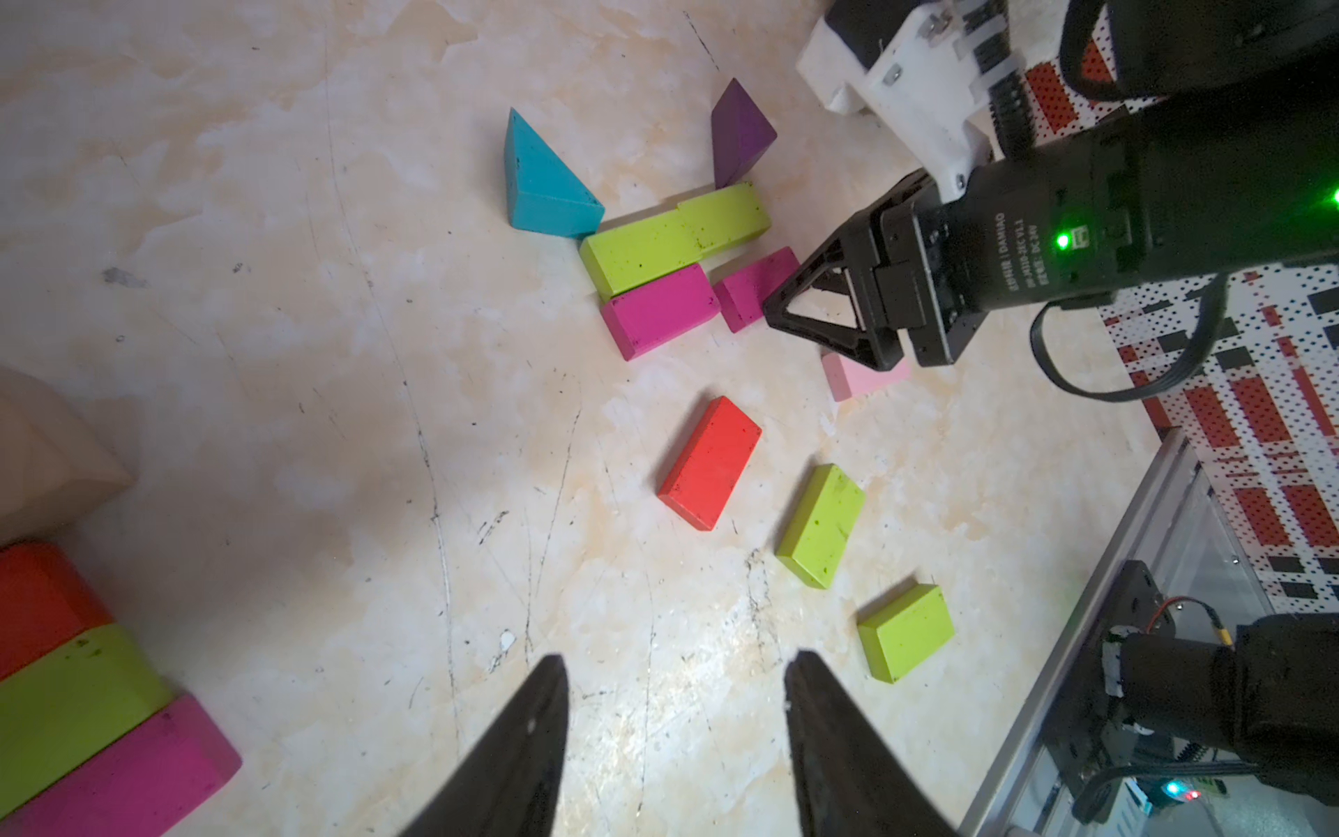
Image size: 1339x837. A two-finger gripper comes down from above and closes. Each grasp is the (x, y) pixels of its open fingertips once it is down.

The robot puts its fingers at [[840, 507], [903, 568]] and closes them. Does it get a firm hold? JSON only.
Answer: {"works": false, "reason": "finger_hits_object"}

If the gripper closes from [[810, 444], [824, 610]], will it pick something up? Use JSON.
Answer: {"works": false, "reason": "blocked"}

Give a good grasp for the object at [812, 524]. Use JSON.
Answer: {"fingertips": [[778, 483], [852, 568]]}

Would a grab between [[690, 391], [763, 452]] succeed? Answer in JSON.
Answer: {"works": true}

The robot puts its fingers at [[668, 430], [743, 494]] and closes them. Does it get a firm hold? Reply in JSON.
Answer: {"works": true}

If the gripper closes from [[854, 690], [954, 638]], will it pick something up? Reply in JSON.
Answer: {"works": false, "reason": "slips"}

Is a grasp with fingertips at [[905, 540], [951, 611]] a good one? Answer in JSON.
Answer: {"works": false, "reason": "slips"}

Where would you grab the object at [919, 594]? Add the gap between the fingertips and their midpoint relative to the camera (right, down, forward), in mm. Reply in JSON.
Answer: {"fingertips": [[886, 583], [915, 674]], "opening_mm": 52, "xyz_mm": [135, 122, 284]}

